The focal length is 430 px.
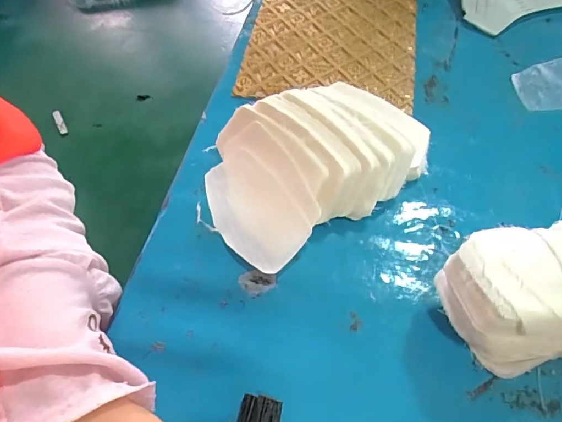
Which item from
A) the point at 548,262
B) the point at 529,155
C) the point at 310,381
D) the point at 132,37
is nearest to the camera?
the point at 548,262

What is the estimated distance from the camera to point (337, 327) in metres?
0.264

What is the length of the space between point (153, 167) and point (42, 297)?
1067mm

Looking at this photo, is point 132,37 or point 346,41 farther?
point 132,37

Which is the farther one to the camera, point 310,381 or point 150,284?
point 150,284

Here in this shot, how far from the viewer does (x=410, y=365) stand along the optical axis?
0.249m

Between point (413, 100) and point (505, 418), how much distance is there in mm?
237

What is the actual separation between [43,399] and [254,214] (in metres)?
0.163

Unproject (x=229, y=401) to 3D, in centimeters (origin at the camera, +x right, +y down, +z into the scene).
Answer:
(-2.9, 10.6, 24.1)

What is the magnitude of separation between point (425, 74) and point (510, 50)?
0.084 metres

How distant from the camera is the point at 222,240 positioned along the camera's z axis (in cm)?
29.5

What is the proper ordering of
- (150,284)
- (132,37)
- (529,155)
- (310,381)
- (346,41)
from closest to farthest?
(310,381), (150,284), (529,155), (346,41), (132,37)

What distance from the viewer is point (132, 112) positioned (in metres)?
1.336

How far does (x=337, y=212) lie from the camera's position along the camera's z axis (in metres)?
0.288

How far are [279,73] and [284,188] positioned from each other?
0.129 m

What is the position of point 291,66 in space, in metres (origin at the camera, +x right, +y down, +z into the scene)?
(0.009, -0.126, 0.378)

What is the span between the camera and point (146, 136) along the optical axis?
1.277 metres

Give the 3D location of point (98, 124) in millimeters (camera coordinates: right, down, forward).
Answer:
(-553, -262, 1328)

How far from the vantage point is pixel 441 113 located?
36.0 centimetres

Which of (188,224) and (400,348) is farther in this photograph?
(188,224)

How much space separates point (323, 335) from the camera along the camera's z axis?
0.261 meters

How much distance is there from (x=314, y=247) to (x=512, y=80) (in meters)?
0.234

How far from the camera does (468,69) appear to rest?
379 mm
